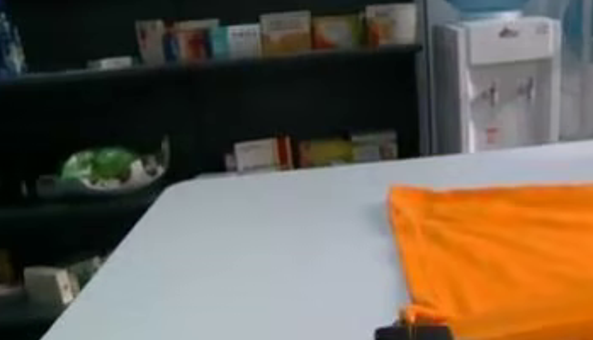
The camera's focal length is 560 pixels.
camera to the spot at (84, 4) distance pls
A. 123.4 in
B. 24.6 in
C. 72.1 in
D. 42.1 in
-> C
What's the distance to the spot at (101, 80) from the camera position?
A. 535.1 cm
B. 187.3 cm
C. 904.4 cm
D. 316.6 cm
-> B
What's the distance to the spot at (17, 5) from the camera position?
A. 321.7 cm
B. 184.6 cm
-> B
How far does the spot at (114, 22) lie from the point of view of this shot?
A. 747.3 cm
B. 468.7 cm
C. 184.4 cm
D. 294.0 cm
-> C
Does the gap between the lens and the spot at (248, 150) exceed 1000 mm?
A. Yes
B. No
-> A
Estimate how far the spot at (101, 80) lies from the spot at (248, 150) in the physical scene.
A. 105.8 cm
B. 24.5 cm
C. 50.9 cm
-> C
